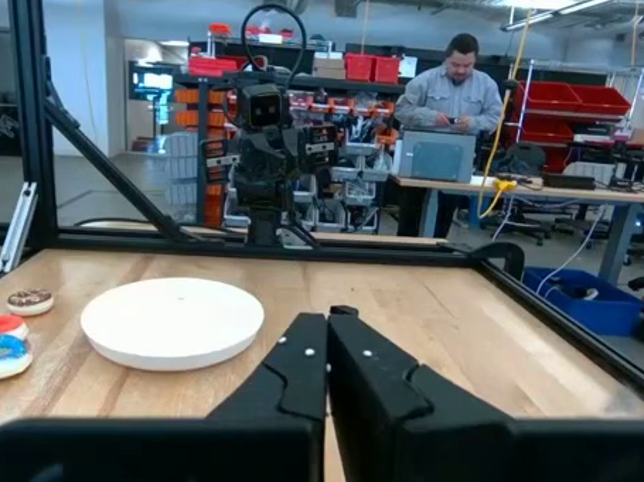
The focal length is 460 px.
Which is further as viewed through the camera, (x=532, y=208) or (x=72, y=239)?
(x=532, y=208)

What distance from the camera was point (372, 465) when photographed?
70 mm

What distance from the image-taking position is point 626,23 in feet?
15.096

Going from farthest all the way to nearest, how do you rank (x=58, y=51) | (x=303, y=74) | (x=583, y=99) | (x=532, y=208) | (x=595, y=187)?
(x=58, y=51) > (x=532, y=208) > (x=583, y=99) > (x=595, y=187) > (x=303, y=74)

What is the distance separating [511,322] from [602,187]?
7.389 ft

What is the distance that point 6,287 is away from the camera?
0.542 m

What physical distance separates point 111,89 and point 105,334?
475.7 centimetres

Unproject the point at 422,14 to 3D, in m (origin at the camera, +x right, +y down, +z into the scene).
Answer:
(0.945, -2.161, 4.467)

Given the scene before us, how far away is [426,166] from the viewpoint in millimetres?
2231

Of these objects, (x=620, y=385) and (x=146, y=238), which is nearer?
(x=620, y=385)

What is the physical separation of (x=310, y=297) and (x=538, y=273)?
2.466 metres

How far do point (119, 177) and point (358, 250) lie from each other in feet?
1.334

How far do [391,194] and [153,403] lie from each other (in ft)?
7.675

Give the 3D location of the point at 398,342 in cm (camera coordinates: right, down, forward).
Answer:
(8.3, 11.3, 51.4)

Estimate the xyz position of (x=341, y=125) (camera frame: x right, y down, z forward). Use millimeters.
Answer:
(88, -554, 2206)

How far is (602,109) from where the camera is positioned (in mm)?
3256

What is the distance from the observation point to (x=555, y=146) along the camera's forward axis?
324.0cm

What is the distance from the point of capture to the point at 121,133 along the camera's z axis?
455.6cm

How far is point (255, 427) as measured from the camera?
0.035 m

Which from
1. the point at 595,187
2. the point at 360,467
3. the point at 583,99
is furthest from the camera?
the point at 583,99

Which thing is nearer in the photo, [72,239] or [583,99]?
[72,239]

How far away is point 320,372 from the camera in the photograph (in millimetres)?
72

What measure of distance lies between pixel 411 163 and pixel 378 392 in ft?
7.337
